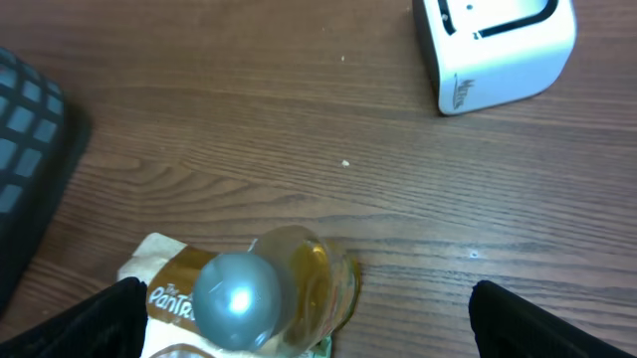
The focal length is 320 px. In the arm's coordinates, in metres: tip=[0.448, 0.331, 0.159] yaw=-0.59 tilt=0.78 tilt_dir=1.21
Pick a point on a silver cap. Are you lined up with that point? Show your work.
Silver cap: at (239, 297)
Where the gripper would land if lowered straight down: (359, 289)
Offset right in the image ≈ -0.022 m
Offset up in the image ≈ -0.001 m
Image right, in the arm's axes = (cos(yaw), sin(yaw)) = (cos(-0.59), sin(-0.59)) = (0.831, -0.556)
Image up, in the arm's axes = (-sin(yaw), cos(yaw)) = (0.556, 0.831)
Move = offset right × image right + offset up × image up = -0.022 × (0.831, -0.556) + (-0.001) × (0.556, 0.831) = (-0.019, 0.011) m
Target = tip + move = (0.448, 0.331) + (-0.019, 0.011) = (0.429, 0.342) m
Length of the move = √((-0.019)² + 0.011²) = 0.022 m
Lined up (within 0.02 m)? 0.022 ≥ 0.02, so no
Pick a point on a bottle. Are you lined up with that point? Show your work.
Bottle: at (318, 277)
Where the gripper would land if lowered straight down: (359, 289)
Offset right in the image ≈ -0.008 m
Offset up in the image ≈ 0.005 m
Image right, in the arm's axes = (cos(yaw), sin(yaw)) = (cos(-0.59), sin(-0.59)) = (0.831, -0.556)
Image up, in the arm's axes = (-sin(yaw), cos(yaw)) = (0.556, 0.831)
Move = offset right × image right + offset up × image up = -0.008 × (0.831, -0.556) + 0.005 × (0.556, 0.831) = (-0.004, 0.009) m
Target = tip + move = (0.448, 0.331) + (-0.004, 0.009) = (0.444, 0.340) m
Length of the move = √((-0.004)² + 0.009²) = 0.010 m
Lined up (within 0.02 m)? 0.010 < 0.02, so yes
